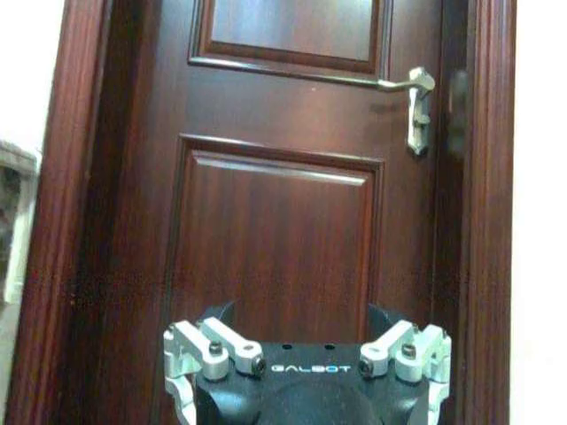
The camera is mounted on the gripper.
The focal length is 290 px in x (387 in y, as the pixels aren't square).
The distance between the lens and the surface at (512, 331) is 0.515 meters.
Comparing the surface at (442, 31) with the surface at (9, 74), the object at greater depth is the surface at (442, 31).
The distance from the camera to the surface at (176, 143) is 0.644 meters.
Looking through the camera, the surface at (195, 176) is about 0.639 meters away.
